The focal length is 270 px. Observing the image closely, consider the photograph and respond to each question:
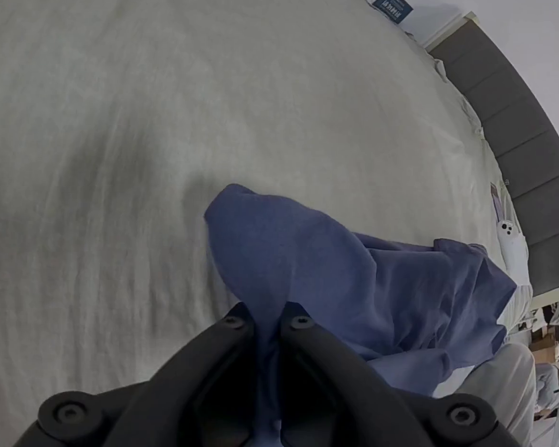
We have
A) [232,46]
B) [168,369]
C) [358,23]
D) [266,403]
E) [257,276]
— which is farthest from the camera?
[358,23]

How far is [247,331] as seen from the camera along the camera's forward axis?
89mm

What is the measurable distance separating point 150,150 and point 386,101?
358 millimetres

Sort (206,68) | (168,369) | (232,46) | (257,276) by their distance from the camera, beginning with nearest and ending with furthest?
(168,369) < (257,276) < (206,68) < (232,46)

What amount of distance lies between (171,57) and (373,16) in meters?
0.76

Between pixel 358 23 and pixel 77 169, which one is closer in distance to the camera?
pixel 77 169

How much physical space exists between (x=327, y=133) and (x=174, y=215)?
16.7 centimetres

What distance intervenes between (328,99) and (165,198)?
20.9 centimetres

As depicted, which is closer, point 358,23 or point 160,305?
point 160,305

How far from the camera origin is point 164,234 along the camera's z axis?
130mm

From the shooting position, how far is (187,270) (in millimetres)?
131

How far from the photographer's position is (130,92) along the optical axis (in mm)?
136

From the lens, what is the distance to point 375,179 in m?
0.27

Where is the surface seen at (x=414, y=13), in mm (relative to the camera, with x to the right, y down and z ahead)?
(621, -911, 856)

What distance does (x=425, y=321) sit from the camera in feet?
0.64

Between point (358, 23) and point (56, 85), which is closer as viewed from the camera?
point (56, 85)

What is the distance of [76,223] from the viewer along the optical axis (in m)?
0.10

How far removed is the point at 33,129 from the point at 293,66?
0.24 metres

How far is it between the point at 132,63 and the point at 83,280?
0.458 feet

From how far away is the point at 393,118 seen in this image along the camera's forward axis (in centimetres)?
35.4

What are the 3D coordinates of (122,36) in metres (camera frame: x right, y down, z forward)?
(-0.113, -0.131, 0.140)

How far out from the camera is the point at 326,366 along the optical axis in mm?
71

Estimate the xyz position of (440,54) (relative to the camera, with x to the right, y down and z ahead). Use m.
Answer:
(0.737, -0.728, 0.908)
